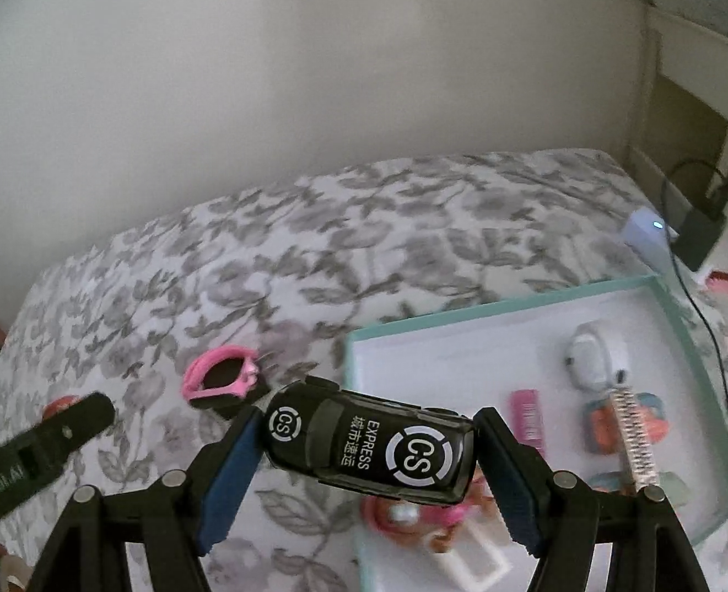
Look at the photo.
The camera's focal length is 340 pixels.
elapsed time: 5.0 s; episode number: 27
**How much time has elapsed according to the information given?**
The elapsed time is 5.0 s.

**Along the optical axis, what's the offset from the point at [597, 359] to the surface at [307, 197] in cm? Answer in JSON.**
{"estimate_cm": 24.8}

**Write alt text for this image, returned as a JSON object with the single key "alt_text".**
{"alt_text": "A gripper holding a black object with white lettering over a tray of small items on patterned fabric"}

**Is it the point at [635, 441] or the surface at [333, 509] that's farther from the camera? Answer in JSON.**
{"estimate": "surface at [333, 509]"}

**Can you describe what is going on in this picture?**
A gripper holds a black object with white lettering above a fabric-covered surface. Below it on the right is a tray holding an assortment of small items, and a pink and black band lies to the left of the tray. A pale wall is behind, and a dark cable hangs down on the right side.

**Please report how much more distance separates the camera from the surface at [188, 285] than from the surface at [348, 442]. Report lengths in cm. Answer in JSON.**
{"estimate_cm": 29.1}

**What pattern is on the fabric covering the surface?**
Grey flowers and leaves on white

